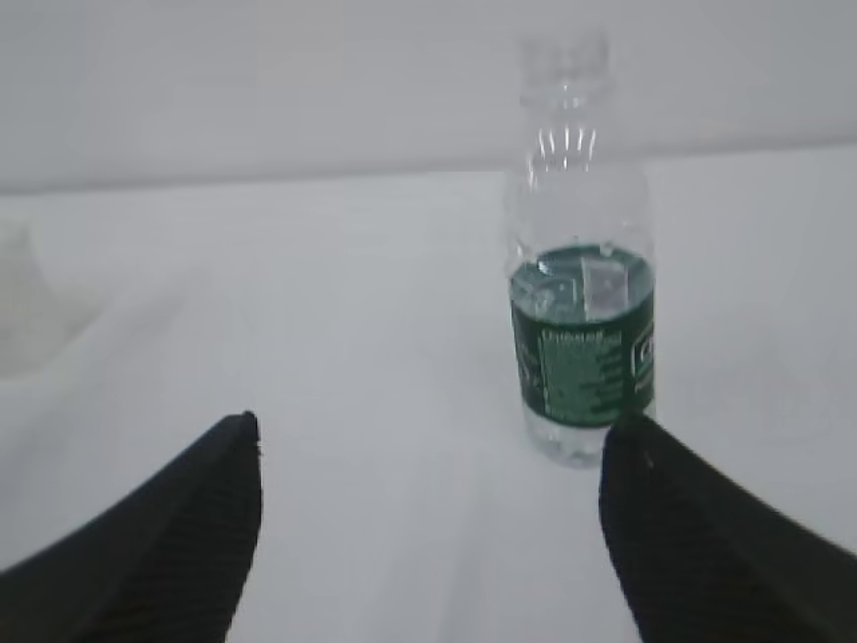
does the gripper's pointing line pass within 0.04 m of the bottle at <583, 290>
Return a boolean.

False

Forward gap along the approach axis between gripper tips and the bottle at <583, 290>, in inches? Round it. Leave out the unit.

5

